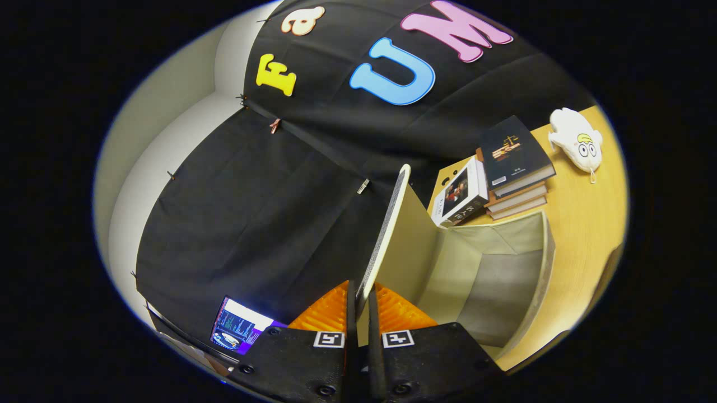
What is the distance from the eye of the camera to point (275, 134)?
0.98 m

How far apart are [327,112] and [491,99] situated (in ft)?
2.48

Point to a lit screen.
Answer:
(241,327)

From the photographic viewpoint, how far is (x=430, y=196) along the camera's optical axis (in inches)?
40.29

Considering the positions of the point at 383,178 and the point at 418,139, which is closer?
the point at 418,139

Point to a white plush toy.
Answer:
(577,140)

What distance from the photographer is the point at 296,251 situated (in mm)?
895

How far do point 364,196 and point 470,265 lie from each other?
2.662 feet

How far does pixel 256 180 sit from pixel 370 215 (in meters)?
0.70

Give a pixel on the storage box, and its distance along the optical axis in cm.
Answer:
[492,263], 29.7 cm

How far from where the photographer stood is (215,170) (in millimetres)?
818

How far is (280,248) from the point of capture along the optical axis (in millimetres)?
874

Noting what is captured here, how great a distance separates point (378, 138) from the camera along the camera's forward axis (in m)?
0.84

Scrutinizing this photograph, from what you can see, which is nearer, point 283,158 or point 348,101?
point 348,101

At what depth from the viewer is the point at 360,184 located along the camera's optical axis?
3.522ft

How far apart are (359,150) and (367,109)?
0.941ft

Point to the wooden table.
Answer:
(583, 235)

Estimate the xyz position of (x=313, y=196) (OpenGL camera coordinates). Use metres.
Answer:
(-0.279, 0.080, -0.979)

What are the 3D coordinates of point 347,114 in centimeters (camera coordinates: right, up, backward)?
(-8.3, 52.5, -77.9)

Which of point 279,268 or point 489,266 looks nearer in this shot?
point 489,266

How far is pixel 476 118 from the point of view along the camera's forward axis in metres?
0.53
